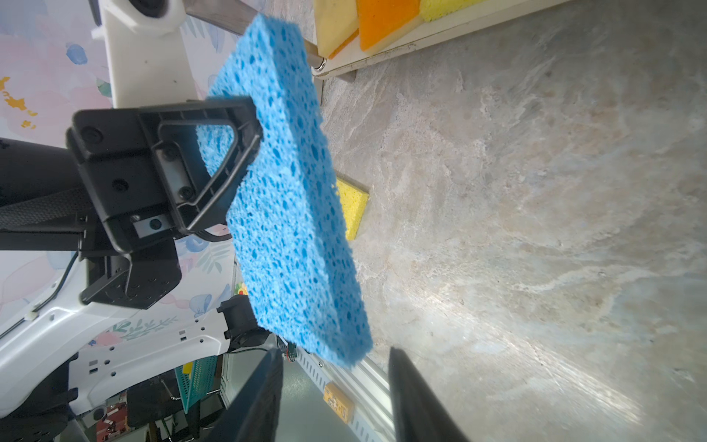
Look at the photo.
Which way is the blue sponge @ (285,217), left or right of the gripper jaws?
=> Left
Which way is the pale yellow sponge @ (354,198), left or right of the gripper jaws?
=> Right
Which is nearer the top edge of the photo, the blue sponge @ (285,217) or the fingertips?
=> The blue sponge @ (285,217)
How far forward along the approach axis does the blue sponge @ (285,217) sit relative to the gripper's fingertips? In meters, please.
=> 0.037 m
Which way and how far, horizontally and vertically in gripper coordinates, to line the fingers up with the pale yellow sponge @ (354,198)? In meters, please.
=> Right 0.035 m, then down 0.057 m
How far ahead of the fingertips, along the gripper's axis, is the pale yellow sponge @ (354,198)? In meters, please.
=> 0.297 m
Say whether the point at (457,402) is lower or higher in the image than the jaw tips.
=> Lower
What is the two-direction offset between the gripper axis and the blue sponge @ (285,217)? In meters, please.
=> Left 0.020 m, then up 0.040 m
